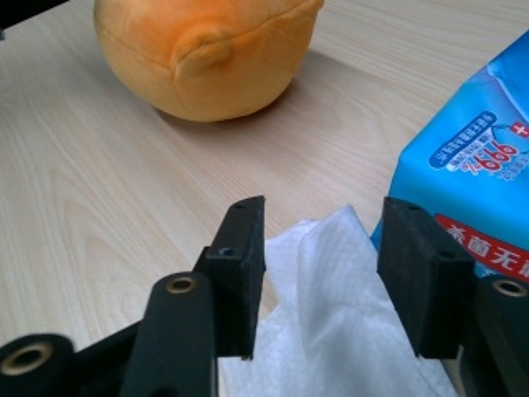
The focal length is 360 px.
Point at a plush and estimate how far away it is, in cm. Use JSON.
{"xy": [205, 55], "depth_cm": 18.3}
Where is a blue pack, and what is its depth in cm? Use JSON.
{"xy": [518, 166], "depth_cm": 11.6}
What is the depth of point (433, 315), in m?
0.070
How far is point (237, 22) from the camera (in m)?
0.181
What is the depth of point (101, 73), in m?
0.344
